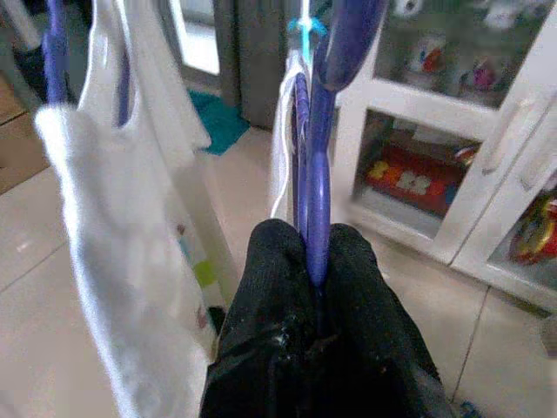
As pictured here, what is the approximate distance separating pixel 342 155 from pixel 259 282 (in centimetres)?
83.4

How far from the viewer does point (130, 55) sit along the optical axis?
0.772 ft

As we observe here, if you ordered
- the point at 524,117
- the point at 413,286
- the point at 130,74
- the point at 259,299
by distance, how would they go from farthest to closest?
the point at 413,286 → the point at 524,117 → the point at 130,74 → the point at 259,299

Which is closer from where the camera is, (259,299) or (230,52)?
(259,299)

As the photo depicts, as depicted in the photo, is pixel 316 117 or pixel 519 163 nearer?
pixel 316 117

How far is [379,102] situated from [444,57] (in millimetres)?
142

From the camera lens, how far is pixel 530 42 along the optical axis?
57.2 cm

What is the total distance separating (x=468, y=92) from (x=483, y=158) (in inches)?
5.07

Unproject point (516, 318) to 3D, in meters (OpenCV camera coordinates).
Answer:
(0.568, 0.261, 0.829)

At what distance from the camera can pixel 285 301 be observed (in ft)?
0.213

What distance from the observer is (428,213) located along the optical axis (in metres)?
0.911

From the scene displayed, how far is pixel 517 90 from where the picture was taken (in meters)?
0.571

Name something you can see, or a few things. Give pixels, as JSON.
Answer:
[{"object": "hanger", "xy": [318, 174]}]

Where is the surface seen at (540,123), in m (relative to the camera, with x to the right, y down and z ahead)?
(0.440, -0.141, 0.581)

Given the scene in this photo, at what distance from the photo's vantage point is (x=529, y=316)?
83.2cm

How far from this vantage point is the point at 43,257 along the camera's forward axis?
1.017 meters

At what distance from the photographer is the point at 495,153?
647 millimetres

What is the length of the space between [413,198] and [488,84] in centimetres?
34.3
